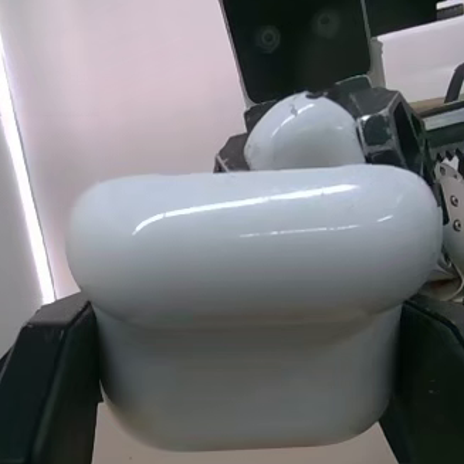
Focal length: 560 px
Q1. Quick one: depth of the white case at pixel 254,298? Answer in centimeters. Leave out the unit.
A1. 7.6

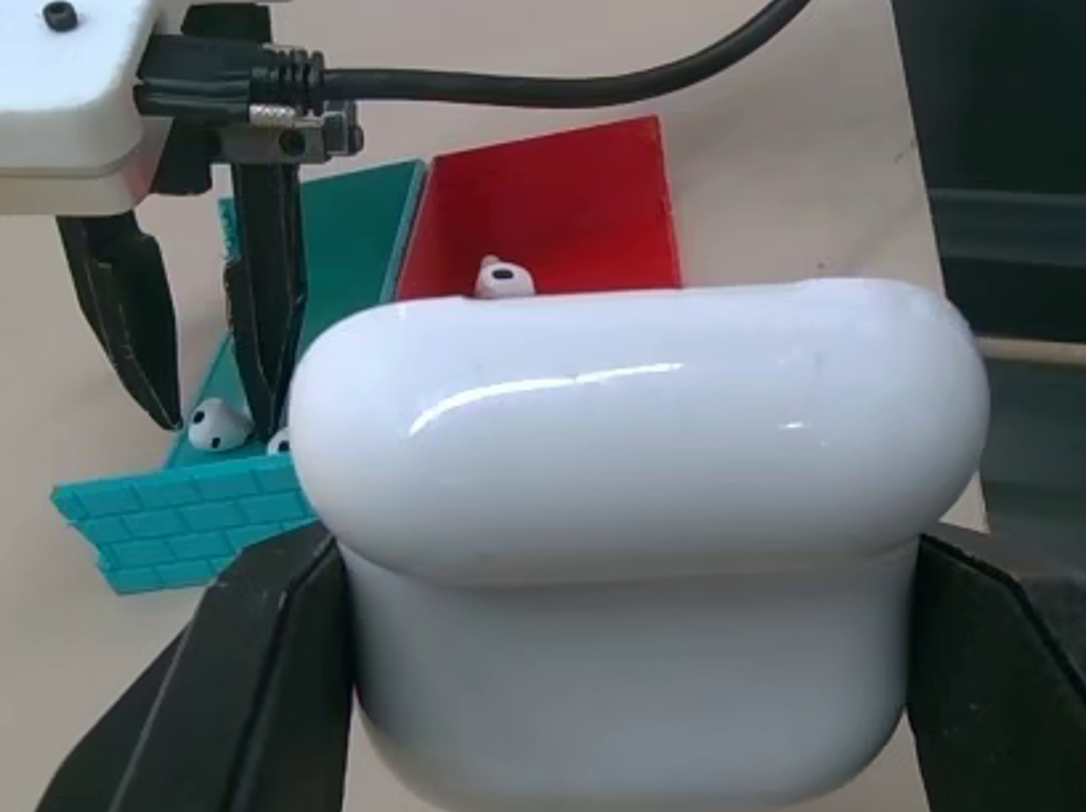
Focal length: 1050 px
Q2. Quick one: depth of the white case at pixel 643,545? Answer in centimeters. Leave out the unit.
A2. 7.6

